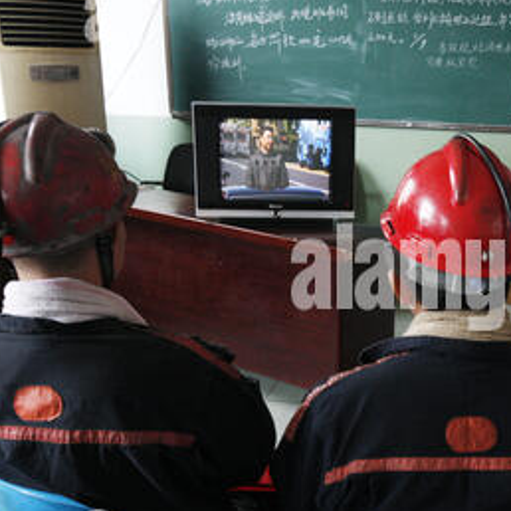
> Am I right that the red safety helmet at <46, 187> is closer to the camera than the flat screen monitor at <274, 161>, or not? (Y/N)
Y
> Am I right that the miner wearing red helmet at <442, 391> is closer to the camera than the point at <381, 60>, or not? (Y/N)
Y
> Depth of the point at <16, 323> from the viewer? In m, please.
approx. 1.744 m
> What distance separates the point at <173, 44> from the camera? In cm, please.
approx. 489.5 cm
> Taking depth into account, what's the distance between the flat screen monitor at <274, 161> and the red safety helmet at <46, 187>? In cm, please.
approx. 165.7 cm
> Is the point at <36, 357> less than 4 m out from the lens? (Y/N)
Y
